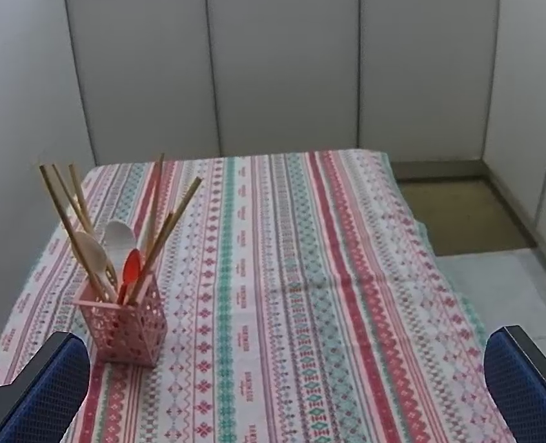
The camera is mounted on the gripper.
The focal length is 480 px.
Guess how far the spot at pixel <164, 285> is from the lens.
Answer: ~63.5 cm
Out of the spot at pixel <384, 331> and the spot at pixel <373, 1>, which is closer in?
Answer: the spot at pixel <384, 331>
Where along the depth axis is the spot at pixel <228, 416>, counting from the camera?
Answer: ~45.7 cm
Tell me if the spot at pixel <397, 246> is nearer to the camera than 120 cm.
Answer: yes
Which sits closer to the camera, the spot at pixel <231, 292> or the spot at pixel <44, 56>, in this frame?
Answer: the spot at pixel <231, 292>
